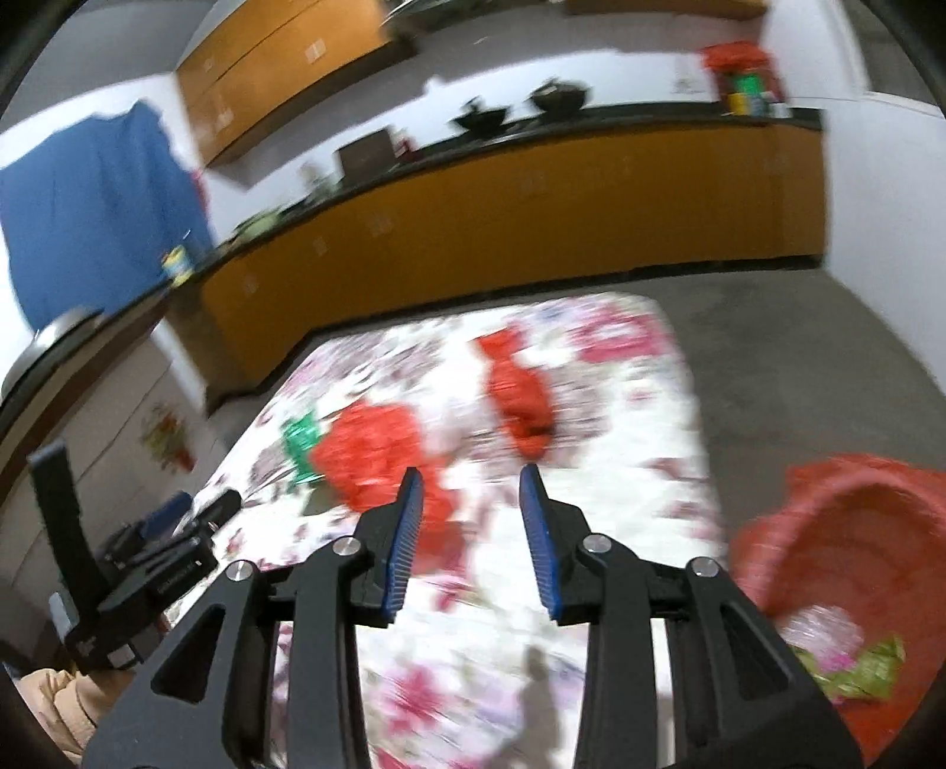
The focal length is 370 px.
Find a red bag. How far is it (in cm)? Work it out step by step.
Position in the image: (517, 391)
Edge pixels: (496, 404), (542, 382)
Span in the image = √((542 − 496)² + (404 − 382)²) = 51 px
Real span ≈ 4.4 cm
Depth = focal length × real span / span in the image = 370 × 4.4 / 51 = 31.9 cm
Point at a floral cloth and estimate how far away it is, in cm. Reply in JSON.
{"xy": [471, 679], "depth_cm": 16.0}
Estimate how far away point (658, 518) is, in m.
0.207
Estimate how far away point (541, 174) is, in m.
1.366
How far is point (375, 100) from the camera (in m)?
1.670
